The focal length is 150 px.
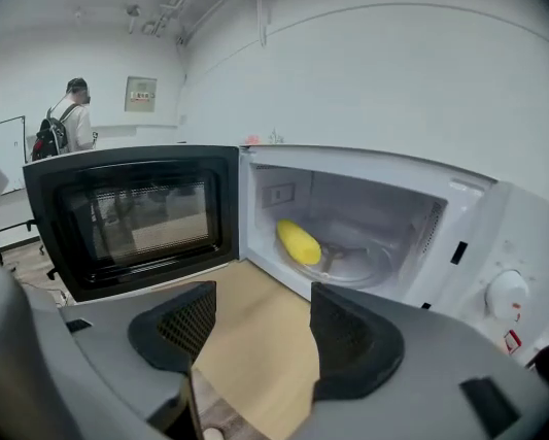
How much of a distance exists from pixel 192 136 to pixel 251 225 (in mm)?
2155

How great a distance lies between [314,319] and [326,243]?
0.977 feet

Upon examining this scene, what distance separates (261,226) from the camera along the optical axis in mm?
360

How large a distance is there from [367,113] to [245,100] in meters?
1.001

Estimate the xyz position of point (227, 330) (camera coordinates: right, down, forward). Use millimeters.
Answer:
(-68, 167, 204)

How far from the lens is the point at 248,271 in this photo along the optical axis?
32.7cm

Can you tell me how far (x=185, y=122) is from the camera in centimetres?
183.6

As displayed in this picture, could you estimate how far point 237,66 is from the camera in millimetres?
1088

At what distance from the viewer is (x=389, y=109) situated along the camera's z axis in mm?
558

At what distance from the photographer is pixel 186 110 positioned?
1780 mm

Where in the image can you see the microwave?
(509,289)

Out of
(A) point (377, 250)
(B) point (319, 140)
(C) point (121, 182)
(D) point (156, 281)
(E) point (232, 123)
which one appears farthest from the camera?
(E) point (232, 123)

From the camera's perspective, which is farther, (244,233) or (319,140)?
(319,140)

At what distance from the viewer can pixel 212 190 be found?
0.257m

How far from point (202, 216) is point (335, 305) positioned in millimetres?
261

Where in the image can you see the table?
(253, 396)

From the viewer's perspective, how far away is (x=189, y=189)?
9.13 inches

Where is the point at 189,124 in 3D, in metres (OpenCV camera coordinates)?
(-1.212, -1.359, 1.788)

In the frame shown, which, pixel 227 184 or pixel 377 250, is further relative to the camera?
pixel 377 250
